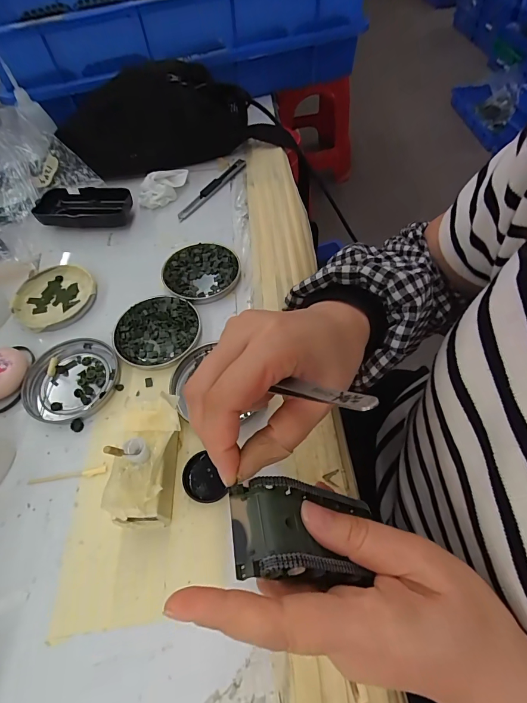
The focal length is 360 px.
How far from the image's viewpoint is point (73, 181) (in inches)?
18.25

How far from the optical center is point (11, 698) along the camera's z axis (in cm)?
20.1

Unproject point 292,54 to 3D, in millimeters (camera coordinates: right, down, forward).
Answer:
(44, -462, 551)

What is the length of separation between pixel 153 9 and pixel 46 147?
0.710ft

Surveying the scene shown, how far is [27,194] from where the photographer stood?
16.89 inches

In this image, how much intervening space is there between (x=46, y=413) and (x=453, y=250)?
0.364 meters

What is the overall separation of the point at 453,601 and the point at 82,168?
1.813 feet

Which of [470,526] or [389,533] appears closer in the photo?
[389,533]

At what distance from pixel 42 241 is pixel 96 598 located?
372 millimetres

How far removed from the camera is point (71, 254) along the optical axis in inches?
15.57

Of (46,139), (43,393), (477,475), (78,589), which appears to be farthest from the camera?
(46,139)

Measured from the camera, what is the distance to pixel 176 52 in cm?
49.8

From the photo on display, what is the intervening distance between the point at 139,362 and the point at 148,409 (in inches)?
2.97

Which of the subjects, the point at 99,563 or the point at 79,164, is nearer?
the point at 99,563

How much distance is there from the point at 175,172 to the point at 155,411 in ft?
1.094

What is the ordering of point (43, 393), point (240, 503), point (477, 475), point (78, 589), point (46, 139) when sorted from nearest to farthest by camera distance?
point (240, 503) < point (477, 475) < point (78, 589) < point (43, 393) < point (46, 139)

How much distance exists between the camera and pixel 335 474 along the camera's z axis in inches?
10.15

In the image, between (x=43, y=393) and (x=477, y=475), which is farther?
(x=43, y=393)

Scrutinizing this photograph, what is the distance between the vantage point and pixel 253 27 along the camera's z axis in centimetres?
50.2

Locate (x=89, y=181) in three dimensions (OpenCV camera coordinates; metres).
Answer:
(-0.225, -0.218, 0.453)

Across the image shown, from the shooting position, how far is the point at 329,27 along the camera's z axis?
0.538 m

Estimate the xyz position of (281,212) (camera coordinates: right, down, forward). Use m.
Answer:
(0.020, -0.161, 0.412)

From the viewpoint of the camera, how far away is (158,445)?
243 millimetres
